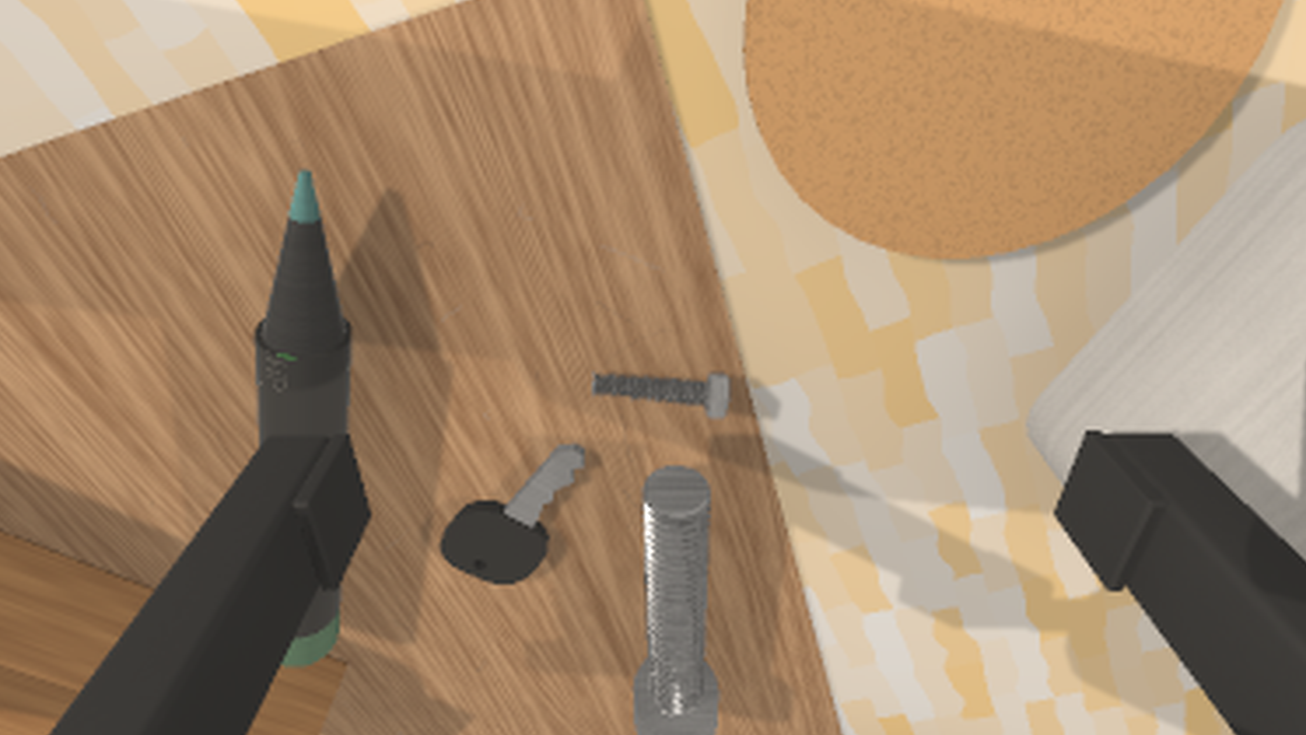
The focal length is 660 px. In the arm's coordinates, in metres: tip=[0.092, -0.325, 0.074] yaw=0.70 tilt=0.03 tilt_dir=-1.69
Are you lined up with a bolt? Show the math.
Bolt: pixel (670, 390)
Going straight down, the gripper lands at: (694, 302)
Gap right in the image ≈ -0.004 m
Gap up in the image ≈ -0.019 m
Image right, in the arm's axes = (cos(yaw), sin(yaw)) = (cos(0.70), sin(0.70)) = (0.765, 0.644)
Image up, in the arm's axes = (-sin(yaw), cos(yaw)) = (-0.644, 0.765)
Move = gap right × image right + gap up × image up = -0.004 × (0.765, 0.644) + (-0.019) × (-0.644, 0.765) = (0.009, -0.017) m
Goal = tip + move = (0.092, -0.325) + (0.009, -0.017) = (0.101, -0.342) m
Length of the move = √(0.009² + (-0.017)²) = 0.019 m
Lined up (within 0.02 m)? 0.019 < 0.02, so yes
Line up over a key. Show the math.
Key: pixel (509, 526)
Going straight down, the gripper lands at: (694, 302)
Gap right in the image ≈ -0.045 m
Gap up in the image ≈ -0.066 m
Image right, in the arm's axes = (cos(yaw), sin(yaw)) = (cos(0.70), sin(0.70)) = (0.765, 0.644)
Image up, in the arm's axes = (-sin(yaw), cos(yaw)) = (-0.644, 0.765)
Move = gap right × image right + gap up × image up = -0.045 × (0.765, 0.644) + (-0.066) × (-0.644, 0.765) = (0.008, -0.079) m
Goal = tip + move = (0.092, -0.325) + (0.008, -0.079) = (0.100, -0.404) m
Length of the move = √(0.008² + (-0.079)²) = 0.079 m
Lined up before moving (within 0.02 m)? 0.079 ≥ 0.02, so no
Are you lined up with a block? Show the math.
Block: pixel (5, 642)
Going straight down, the gripper lands at: (694, 302)
Gap right in the image ≈ -0.173 m
Gap up in the image ≈ -0.087 m
Image right, in the arm's axes = (cos(yaw), sin(yaw)) = (cos(0.70), sin(0.70)) = (0.765, 0.644)
Image up, in the arm's axes = (-sin(yaw), cos(yaw)) = (-0.644, 0.765)
Move = gap right × image right + gap up × image up = -0.173 × (0.765, 0.644) + (-0.087) × (-0.644, 0.765) = (-0.076, -0.178) m
Goal = tip + move = (0.092, -0.325) + (-0.076, -0.178) = (0.016, -0.503) m
Length of the move = √((-0.076)² + (-0.178)²) = 0.194 m
Lined up (within 0.02 m)? 0.194 ≥ 0.02, so no
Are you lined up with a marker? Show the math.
Marker: pixel (306, 372)
Going straight down, the gripper lands at: (694, 302)
Gap right in the image ≈ -0.077 m
Gap up in the image ≈ -0.007 m
Image right, in the arm's axes = (cos(yaw), sin(yaw)) = (cos(0.70), sin(0.70)) = (0.765, 0.644)
Image up, in the arm's axes = (-sin(yaw), cos(yaw)) = (-0.644, 0.765)
Move = gap right × image right + gap up × image up = -0.077 × (0.765, 0.644) + (-0.007) × (-0.644, 0.765) = (-0.054, -0.055) m
Goal = tip + move = (0.092, -0.325) + (-0.054, -0.055) = (0.038, -0.380) m
Length of the move = √((-0.054)² + (-0.055)²) = 0.077 m
Lined up (within 0.02 m)? 0.077 ≥ 0.02, so no
